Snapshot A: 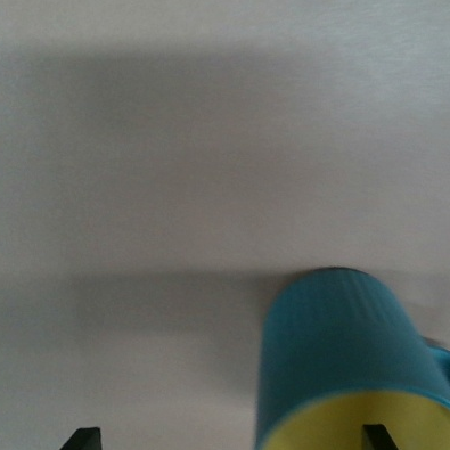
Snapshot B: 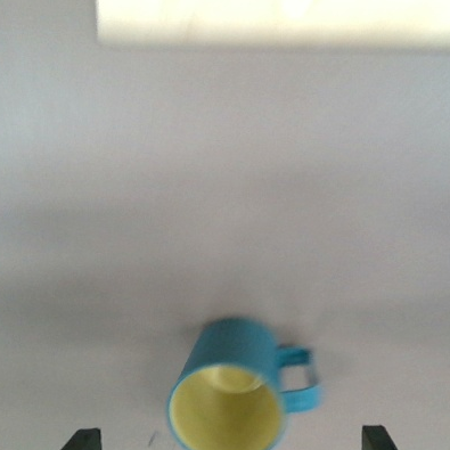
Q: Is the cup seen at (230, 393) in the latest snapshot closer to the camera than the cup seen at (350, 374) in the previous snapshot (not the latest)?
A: no
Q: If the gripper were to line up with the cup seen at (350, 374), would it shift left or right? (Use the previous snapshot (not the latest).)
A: right
